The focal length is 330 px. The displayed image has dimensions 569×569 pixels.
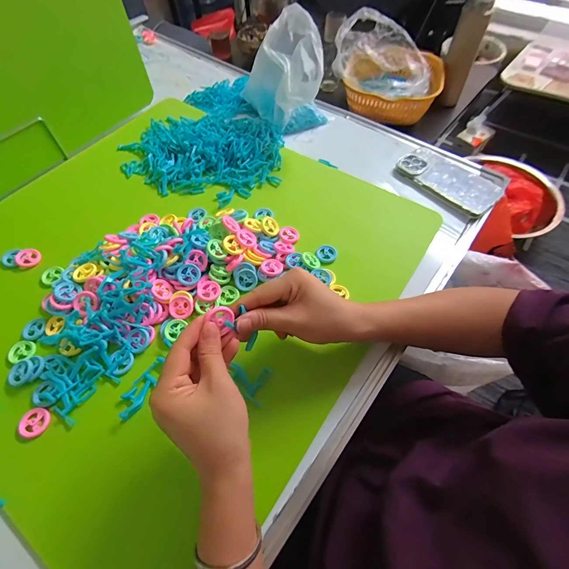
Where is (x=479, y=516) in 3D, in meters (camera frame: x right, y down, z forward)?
(0.152, 0.181, 0.255)

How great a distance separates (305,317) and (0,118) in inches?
27.58

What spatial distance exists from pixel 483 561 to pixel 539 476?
73mm

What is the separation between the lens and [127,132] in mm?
598

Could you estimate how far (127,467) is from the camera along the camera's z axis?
0.342 meters

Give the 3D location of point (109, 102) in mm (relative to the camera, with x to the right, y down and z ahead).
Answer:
(-340, -355, 635)

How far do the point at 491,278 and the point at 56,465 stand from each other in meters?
0.699

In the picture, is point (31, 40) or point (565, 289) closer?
point (31, 40)

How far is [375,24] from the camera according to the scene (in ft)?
2.452

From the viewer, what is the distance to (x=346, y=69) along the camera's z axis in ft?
2.429

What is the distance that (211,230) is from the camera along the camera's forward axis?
1.471ft

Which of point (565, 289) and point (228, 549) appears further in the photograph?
point (565, 289)

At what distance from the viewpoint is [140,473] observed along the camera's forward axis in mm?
345

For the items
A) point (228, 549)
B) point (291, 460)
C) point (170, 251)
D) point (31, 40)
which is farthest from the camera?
point (31, 40)

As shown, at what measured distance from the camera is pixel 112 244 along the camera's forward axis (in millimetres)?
437

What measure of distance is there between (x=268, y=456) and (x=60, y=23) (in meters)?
0.734

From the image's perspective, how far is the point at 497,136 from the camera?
1.237 meters

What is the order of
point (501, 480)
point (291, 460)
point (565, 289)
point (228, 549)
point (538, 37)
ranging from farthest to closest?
point (538, 37) > point (565, 289) > point (291, 460) > point (501, 480) > point (228, 549)

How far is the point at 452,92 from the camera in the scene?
767 mm

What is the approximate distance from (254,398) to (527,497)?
0.243 m

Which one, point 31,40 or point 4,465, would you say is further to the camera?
point 31,40

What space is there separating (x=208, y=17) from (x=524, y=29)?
120.8 centimetres

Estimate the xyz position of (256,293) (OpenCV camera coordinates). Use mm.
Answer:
(-27, 9, 320)
